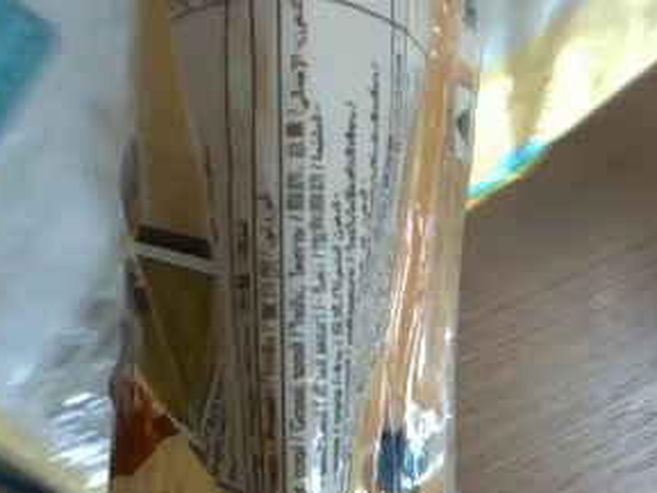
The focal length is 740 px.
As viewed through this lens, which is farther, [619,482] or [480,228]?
[619,482]

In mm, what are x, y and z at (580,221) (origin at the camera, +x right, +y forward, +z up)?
(71, 213, 7)

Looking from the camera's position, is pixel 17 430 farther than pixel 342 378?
Yes

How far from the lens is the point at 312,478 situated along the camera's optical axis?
2.91 inches

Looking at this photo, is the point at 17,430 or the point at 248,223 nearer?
the point at 248,223

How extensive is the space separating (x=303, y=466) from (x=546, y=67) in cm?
16.0

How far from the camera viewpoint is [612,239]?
216 millimetres

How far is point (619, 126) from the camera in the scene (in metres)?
0.21

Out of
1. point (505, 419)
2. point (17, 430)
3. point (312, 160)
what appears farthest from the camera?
point (505, 419)

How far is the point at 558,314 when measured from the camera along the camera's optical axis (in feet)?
0.71

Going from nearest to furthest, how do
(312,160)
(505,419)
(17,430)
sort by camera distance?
(312,160), (17,430), (505,419)

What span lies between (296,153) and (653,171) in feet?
0.56

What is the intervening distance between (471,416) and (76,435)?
0.11 m

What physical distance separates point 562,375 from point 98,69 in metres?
0.15

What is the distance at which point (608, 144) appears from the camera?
211 mm

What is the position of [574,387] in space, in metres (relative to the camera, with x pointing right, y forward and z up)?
(0.073, 0.220, -0.042)

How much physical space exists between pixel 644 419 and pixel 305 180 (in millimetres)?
190

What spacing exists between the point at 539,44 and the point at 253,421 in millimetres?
160

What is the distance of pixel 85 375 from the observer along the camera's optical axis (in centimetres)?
19.2

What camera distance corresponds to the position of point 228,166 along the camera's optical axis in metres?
0.08

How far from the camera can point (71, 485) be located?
19.5cm

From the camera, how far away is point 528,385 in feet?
0.71

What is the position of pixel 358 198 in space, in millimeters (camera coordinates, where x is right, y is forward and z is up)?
(3, 77, 5)
